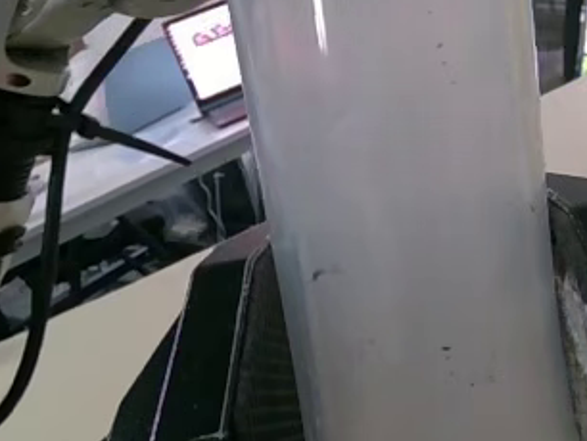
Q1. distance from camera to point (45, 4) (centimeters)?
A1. 23.1 cm

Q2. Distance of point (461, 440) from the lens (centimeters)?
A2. 7.9 cm

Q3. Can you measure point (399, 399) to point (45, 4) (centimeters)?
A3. 19.4 cm

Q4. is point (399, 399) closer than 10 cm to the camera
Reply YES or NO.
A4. YES

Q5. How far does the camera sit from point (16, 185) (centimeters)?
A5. 26.1 cm

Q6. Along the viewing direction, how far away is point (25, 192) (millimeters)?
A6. 270 mm

